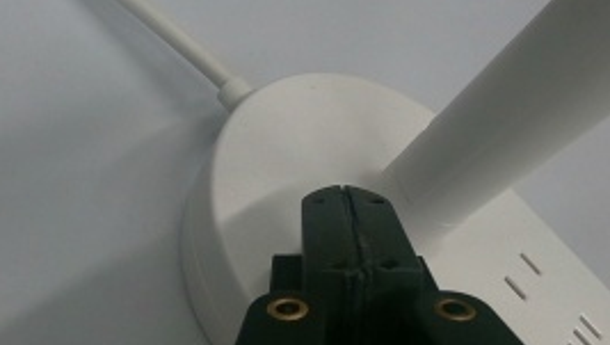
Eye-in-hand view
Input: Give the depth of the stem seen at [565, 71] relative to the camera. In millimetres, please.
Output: 84 millimeters
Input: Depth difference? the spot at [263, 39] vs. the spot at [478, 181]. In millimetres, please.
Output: 93 millimeters
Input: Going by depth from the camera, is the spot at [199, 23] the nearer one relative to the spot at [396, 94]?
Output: nope
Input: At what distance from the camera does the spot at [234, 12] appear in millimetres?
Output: 198 millimeters
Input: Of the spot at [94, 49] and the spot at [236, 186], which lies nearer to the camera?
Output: the spot at [236, 186]
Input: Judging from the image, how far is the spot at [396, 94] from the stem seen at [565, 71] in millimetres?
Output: 78 millimeters
